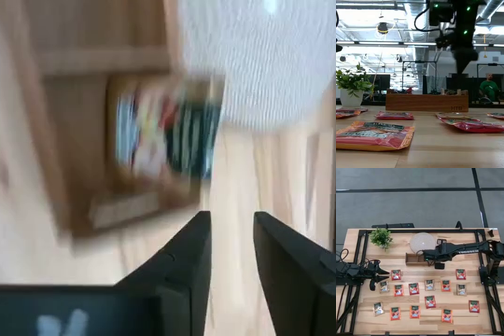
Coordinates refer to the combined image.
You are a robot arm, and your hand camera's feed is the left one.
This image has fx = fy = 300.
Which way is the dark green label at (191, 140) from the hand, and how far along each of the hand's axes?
Left by 1.7 cm, then up by 1.5 cm, then forward by 5.5 cm.
